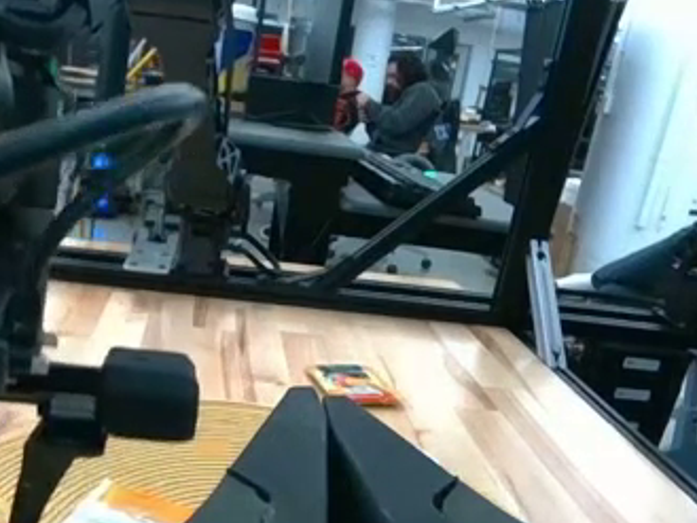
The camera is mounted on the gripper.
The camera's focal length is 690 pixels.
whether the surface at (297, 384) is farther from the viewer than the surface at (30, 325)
yes

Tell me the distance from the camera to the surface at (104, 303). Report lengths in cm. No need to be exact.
About 73 centimeters.

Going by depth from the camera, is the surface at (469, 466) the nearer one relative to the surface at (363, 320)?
yes

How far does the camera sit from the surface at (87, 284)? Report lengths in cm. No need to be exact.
The camera is 77 centimeters from the surface at (87, 284).

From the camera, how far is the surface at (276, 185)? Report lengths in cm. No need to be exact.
I'd say 125 centimeters.

